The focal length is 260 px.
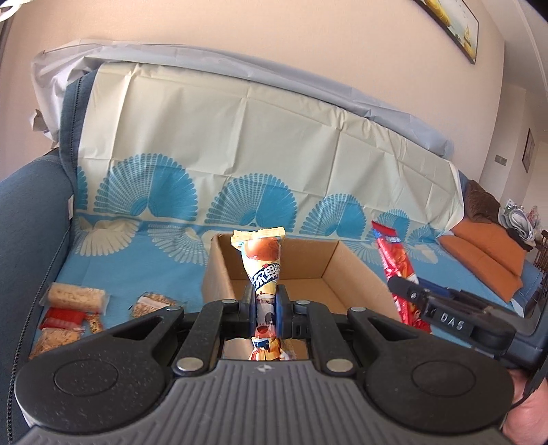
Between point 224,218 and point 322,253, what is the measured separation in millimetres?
280

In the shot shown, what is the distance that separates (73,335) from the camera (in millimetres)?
262

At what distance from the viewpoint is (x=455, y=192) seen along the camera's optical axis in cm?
110.9

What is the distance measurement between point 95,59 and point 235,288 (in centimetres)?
64.5

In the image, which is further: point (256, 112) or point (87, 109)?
point (256, 112)

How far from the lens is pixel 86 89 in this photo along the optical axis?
0.42 m

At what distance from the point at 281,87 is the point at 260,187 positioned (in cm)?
29.6

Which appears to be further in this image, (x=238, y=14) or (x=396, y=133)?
(x=396, y=133)

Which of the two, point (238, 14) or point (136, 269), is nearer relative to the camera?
point (136, 269)

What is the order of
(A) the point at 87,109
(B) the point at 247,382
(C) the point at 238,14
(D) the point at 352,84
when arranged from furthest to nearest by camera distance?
(D) the point at 352,84, (C) the point at 238,14, (A) the point at 87,109, (B) the point at 247,382

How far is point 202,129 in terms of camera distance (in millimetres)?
583

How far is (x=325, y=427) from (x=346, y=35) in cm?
107.9

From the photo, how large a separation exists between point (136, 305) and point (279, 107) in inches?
23.29

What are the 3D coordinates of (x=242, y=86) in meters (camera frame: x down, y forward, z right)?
(-0.373, 0.588, -0.063)

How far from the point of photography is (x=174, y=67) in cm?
51.2

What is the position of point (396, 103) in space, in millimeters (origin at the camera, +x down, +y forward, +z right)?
(-553, 914, 572)

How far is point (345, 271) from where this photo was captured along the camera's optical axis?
51.0 centimetres

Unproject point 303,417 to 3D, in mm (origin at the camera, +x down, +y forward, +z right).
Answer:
(39, 42, 8)

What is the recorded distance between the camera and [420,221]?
1.02 m

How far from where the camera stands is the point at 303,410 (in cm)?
4.4

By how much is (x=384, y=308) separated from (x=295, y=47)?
2.687ft

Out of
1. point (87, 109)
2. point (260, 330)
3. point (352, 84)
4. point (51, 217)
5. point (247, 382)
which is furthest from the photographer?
point (352, 84)

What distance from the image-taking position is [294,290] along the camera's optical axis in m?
0.51
